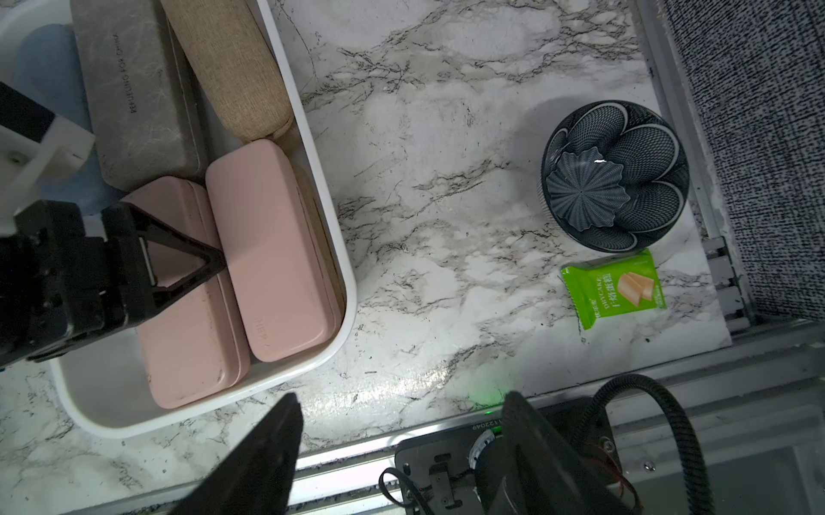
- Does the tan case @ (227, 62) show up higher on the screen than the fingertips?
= yes
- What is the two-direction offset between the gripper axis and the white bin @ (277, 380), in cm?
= left: 10.0, down: 9.5
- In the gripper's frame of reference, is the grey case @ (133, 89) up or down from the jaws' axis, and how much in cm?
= up: 9.3
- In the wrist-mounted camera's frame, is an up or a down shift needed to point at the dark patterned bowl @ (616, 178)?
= up
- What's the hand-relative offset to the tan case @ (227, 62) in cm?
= left: 14.6, up: 11.2, forward: 21.1
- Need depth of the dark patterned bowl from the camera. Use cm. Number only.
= 27.0
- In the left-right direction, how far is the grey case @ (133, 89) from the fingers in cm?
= left: 22.8
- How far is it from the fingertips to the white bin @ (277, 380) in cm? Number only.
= 16.8
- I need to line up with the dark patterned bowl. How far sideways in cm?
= right: 19.7
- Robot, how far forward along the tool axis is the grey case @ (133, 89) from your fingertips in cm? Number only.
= 20.7
